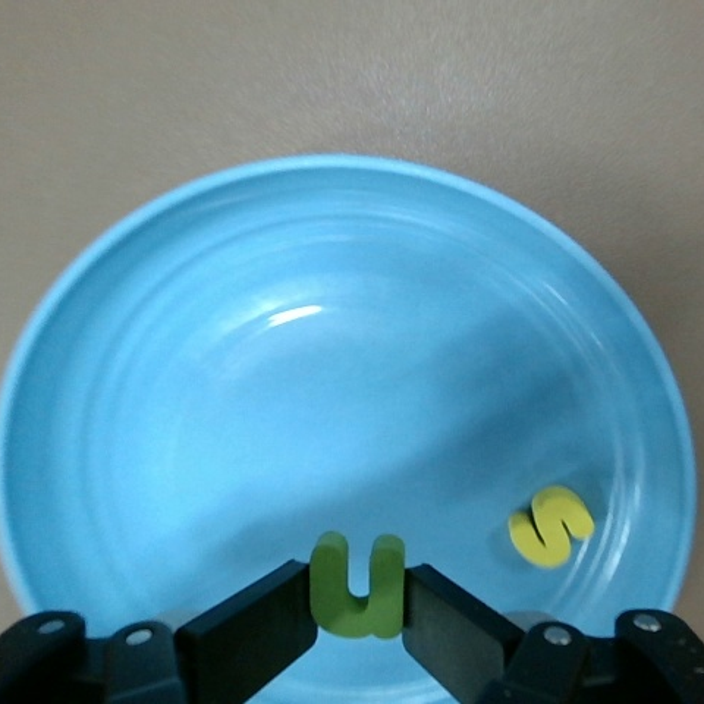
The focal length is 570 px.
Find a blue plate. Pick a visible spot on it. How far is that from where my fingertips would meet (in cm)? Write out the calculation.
Where the fingertips would meet: pixel (360, 573), depth: about 16.4 cm
Blue plate: pixel (360, 348), depth: about 17.0 cm
Forward = object depth - fingertip depth = 17.0 - 16.4 = 0.6 cm
Right of the fingertips: about 0.0 cm
Down from the fingertips: about -6.5 cm
Straight-line distance = sqrt(forward^2 + right^2 + down^2) = sqrt(0.6^2 + 0.0^2 + (-6.5)^2) = 6.5 cm
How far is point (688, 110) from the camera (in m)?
0.159
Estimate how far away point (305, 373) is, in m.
0.172
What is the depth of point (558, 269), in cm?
15.0
